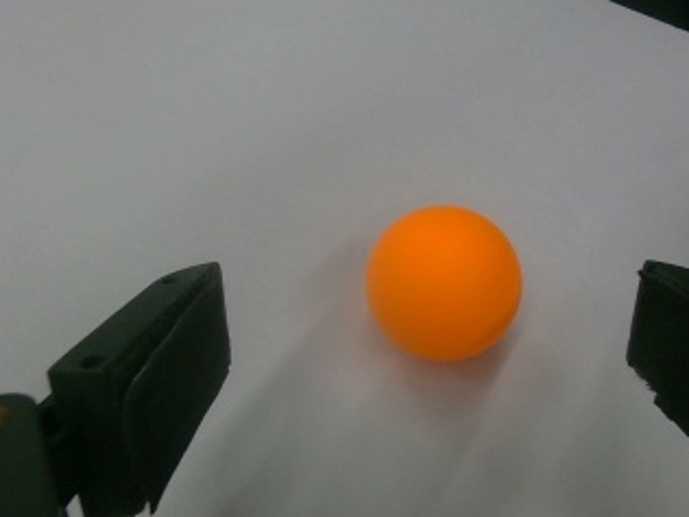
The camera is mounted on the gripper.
- width (the orange ball at pixel (445, 282)) (centimetres): 3.8
- camera range to the orange ball at pixel (445, 282) (centimetres): 10.7
